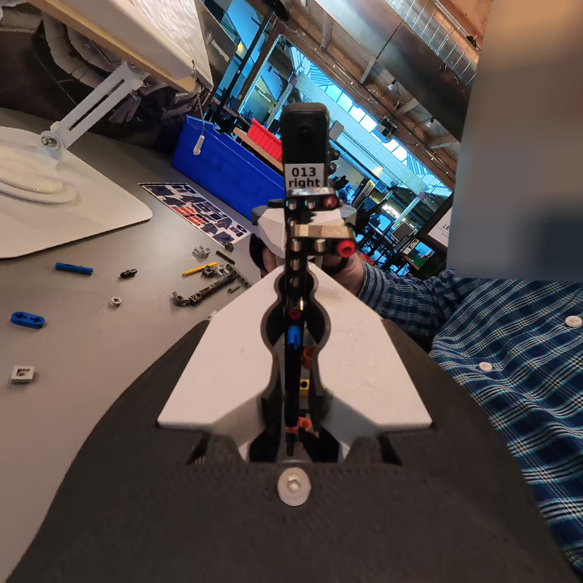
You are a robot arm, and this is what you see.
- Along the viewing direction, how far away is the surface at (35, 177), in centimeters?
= 26.8
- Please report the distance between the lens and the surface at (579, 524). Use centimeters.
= 15.9
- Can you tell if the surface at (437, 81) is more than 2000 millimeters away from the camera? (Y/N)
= Y
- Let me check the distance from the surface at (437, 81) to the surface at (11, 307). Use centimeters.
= 471.3
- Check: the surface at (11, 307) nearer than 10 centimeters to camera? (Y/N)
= N
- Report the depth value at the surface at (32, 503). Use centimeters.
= 11.9
